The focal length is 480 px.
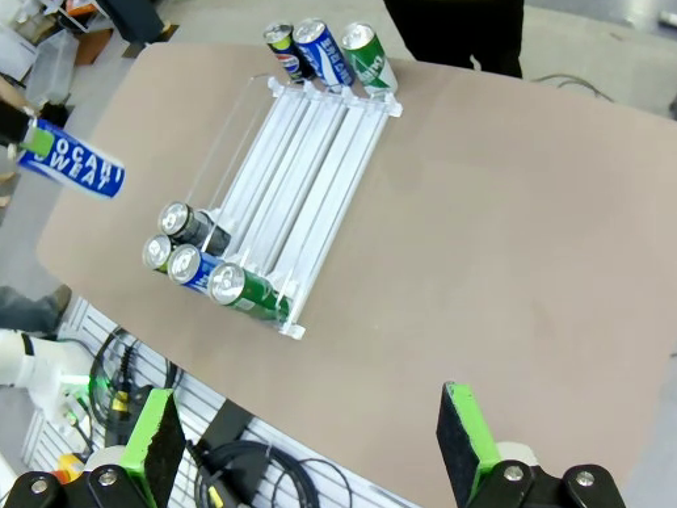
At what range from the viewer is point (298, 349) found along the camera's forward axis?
2.123ft

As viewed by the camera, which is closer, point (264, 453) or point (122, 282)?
point (264, 453)

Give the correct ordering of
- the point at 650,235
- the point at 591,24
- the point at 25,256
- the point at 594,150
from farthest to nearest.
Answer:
1. the point at 25,256
2. the point at 591,24
3. the point at 594,150
4. the point at 650,235

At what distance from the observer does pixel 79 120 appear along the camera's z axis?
2563mm

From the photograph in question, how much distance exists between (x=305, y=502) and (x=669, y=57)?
1.92 metres

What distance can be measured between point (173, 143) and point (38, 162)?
1.636 feet

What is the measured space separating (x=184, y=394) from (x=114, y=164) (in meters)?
0.54

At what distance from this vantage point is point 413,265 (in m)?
0.62

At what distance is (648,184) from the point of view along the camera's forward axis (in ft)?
1.76

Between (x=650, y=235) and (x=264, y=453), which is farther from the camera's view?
(x=264, y=453)

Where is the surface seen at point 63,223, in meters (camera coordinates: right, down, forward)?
(-0.615, -0.066, 0.948)

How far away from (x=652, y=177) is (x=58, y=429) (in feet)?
4.16

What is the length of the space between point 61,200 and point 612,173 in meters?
1.10

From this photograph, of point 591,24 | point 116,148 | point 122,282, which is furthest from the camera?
point 591,24

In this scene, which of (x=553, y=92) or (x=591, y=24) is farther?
(x=591, y=24)

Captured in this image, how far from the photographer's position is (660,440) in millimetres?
1111

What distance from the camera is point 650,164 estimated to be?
0.54 m

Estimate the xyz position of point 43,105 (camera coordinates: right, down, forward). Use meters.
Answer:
(-1.912, -0.963, 2.592)

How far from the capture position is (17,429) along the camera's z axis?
2.04m

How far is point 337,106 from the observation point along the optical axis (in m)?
0.74

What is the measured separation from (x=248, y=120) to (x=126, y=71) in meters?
2.20

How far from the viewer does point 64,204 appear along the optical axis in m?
0.97

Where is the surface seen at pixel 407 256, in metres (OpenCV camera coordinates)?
(0.092, 0.004, 0.631)
